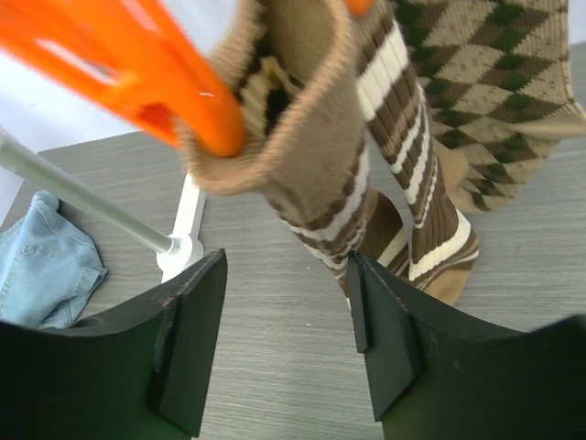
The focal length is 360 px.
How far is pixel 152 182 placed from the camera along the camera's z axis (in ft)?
1.928

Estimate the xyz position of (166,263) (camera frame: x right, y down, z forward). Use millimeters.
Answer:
(-165, 57, 461)

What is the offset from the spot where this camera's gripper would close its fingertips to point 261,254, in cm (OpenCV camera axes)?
(-3.8, 2.5, 29.7)

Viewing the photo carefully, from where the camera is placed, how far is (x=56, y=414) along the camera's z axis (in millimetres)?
50

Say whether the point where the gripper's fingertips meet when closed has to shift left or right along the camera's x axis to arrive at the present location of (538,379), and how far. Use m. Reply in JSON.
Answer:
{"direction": "right", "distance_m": 0.031}

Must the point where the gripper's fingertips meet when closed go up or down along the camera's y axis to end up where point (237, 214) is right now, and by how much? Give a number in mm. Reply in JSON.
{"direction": "up", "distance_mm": 25}

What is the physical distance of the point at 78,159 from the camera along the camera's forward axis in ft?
2.321

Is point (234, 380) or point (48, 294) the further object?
point (48, 294)

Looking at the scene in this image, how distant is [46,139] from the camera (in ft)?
2.447

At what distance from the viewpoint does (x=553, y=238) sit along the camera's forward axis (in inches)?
13.01

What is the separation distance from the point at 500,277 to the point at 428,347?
0.318 metres

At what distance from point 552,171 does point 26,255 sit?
2.195 ft

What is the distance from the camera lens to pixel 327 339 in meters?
0.371

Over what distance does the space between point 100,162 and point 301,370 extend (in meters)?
0.549

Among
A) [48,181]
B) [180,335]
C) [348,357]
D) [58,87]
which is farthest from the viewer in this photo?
[58,87]

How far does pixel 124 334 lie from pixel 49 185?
1.042 ft

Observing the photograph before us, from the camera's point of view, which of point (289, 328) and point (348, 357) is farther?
point (289, 328)

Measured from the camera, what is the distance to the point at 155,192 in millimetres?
574

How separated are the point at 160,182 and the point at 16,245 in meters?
0.223

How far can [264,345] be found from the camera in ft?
1.295

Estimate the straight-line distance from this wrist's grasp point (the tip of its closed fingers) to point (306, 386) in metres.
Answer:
0.258

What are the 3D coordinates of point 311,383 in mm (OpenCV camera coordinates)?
(17, 164, 358)

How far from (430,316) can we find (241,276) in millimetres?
378

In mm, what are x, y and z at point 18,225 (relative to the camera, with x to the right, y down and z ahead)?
(-519, 12, 667)

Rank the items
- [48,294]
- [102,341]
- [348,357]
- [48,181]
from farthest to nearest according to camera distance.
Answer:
[48,294] > [348,357] > [48,181] > [102,341]

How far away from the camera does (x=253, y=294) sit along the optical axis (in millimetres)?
427

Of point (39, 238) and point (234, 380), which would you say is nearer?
point (234, 380)
